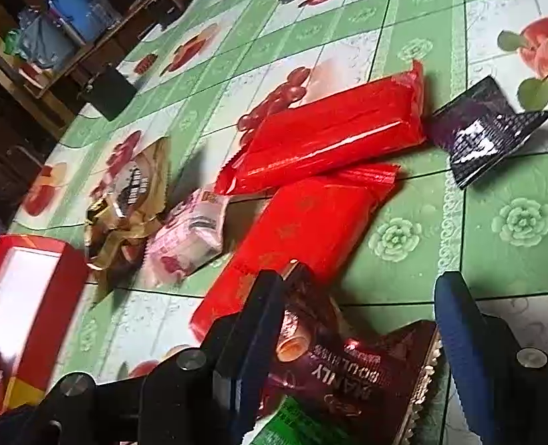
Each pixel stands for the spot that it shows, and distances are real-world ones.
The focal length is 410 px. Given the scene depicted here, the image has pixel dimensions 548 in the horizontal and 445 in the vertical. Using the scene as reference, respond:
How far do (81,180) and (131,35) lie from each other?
1.27 metres

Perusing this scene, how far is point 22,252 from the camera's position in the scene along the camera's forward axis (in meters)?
0.44

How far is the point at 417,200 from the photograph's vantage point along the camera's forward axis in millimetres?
162

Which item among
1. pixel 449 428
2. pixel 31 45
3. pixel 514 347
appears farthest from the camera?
pixel 31 45

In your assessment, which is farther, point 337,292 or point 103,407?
point 337,292

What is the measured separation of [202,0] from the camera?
0.63m

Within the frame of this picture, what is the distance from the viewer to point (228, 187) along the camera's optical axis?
209 mm

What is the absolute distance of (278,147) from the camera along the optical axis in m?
0.20

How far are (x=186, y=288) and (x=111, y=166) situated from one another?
239 millimetres

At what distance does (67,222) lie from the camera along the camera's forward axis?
405 millimetres

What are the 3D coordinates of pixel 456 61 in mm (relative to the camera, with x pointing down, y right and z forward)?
(-85, 95, 190)

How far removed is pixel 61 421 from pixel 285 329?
0.08 meters

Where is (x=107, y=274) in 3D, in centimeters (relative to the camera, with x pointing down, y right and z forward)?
(3.5, -10.8, 25.1)

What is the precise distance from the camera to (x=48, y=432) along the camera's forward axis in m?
0.07

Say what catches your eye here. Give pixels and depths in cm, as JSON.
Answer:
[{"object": "gold-brown packet", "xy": [129, 202], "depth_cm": 23.4}, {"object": "dark red packet", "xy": [357, 377], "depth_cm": 12.0}, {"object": "pink packet", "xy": [188, 237], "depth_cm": 20.2}, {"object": "dark purple packet", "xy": [484, 130], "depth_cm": 13.4}]

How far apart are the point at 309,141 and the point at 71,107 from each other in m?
2.31

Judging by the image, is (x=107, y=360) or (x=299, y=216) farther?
(x=107, y=360)

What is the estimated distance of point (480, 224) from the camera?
0.14 m
